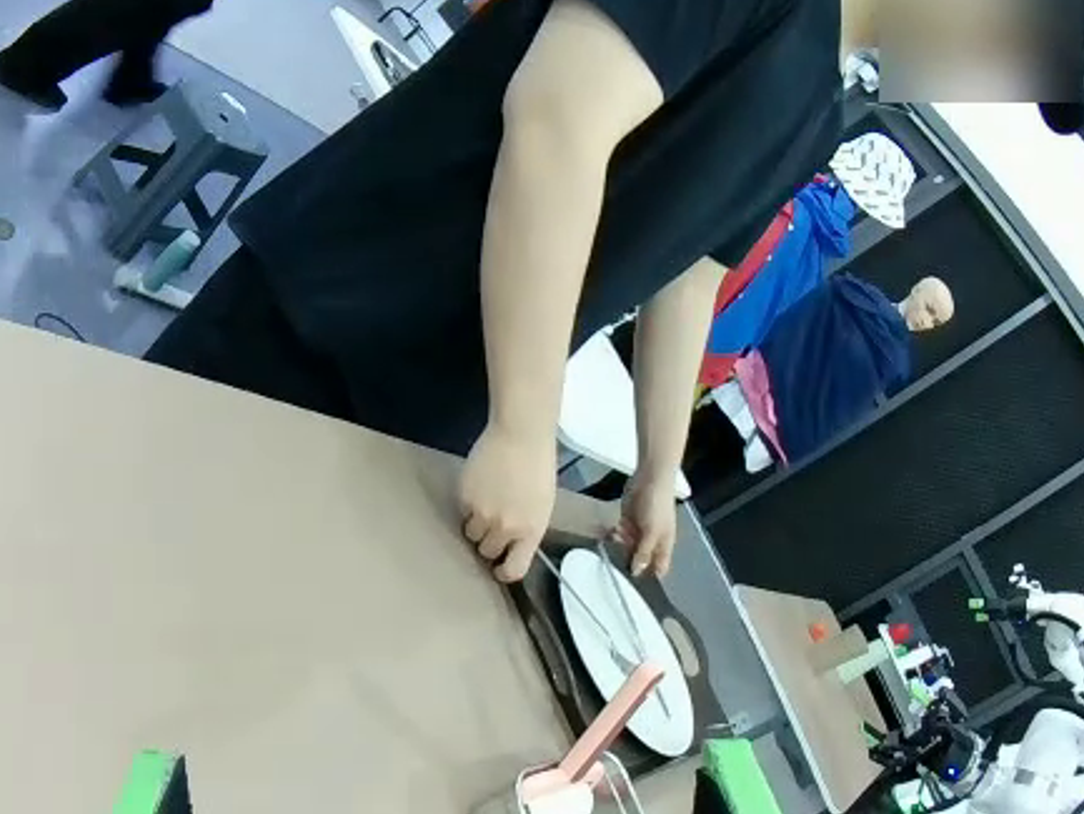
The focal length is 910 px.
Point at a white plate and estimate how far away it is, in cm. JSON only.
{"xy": [659, 727], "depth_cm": 93.5}
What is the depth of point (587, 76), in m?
0.645
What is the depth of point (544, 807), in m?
0.634
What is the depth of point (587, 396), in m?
1.533
